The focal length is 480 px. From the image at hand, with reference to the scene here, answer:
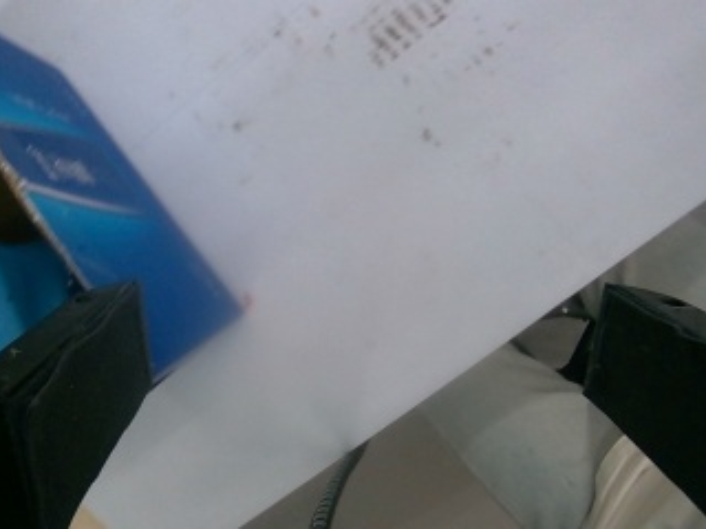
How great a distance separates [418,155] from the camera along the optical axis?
366 millimetres

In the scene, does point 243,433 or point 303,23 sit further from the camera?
point 243,433

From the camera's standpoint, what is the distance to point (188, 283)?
315 mm

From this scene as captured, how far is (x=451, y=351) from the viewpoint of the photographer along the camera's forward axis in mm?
379

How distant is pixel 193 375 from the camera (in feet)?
1.241

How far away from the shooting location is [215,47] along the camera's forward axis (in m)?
0.358

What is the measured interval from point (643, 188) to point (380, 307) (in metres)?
0.213

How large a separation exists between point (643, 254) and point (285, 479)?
0.422 metres

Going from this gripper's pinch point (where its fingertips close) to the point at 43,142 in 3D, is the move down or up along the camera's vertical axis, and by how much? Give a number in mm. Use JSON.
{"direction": "up", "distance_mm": 74}

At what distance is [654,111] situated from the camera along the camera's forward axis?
0.364 meters

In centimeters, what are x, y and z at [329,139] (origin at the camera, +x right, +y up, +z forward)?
(-1.8, 9.5, 36.4)

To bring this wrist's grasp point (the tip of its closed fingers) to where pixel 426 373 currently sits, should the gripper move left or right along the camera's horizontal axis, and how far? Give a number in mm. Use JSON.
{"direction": "right", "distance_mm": 55}

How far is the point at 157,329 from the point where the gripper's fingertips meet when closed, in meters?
0.171

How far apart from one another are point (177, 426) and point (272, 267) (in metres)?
0.154

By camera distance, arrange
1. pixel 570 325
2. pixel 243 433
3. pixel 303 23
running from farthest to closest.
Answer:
pixel 570 325 > pixel 243 433 > pixel 303 23

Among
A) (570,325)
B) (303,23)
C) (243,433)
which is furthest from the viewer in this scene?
(570,325)

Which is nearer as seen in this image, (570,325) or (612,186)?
(612,186)

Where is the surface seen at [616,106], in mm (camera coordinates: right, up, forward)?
(192, 116, 364)

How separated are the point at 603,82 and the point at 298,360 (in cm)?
30.9

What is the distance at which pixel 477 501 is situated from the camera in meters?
1.030

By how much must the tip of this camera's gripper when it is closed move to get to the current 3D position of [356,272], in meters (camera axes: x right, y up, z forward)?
(0.000, 0.001, 0.259)

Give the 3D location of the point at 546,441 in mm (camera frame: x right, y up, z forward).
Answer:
(190, -176, 488)

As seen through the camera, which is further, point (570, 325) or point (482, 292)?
point (570, 325)

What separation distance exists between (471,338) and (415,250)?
0.081m

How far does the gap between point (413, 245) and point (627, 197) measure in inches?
6.35

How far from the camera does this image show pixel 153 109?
36.2cm

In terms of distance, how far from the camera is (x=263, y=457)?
1.261 feet
